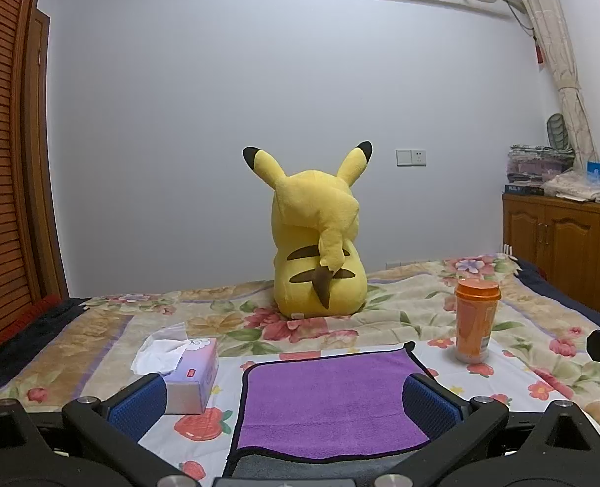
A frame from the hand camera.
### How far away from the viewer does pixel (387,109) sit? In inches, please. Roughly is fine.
74 inches

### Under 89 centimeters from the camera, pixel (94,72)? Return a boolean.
False

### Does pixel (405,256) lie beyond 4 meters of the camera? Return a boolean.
False

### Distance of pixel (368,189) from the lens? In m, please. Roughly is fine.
1.94 meters

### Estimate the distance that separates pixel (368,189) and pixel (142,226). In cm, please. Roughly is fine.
123 centimeters

